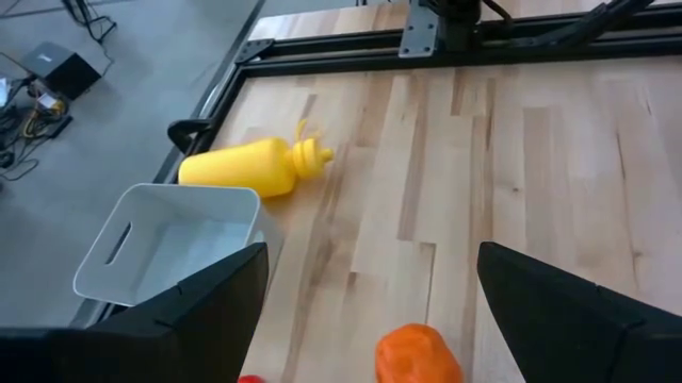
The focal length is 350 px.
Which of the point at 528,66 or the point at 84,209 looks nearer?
the point at 528,66

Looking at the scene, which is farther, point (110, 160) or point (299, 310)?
point (110, 160)

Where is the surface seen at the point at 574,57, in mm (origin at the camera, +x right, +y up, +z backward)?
(300, 179, -444)

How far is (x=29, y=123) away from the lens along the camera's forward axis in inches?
97.88

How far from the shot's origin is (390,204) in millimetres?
408

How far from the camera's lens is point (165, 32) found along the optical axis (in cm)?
278.0

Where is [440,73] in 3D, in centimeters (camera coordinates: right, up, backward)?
(13.9, 17.5, -49.8)

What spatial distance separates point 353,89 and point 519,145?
0.250m

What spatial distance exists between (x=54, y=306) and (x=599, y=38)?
218.8 centimetres

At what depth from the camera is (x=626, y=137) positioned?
0.375 meters

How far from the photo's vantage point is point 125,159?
6.778ft

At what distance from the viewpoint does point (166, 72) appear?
2.454 meters

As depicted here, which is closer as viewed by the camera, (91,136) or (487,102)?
(487,102)

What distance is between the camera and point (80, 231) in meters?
1.840

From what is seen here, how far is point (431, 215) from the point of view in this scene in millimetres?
388

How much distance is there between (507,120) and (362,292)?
275 mm

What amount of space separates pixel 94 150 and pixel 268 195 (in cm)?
232.6

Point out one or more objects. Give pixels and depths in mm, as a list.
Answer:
- orange (419, 356): 262 mm
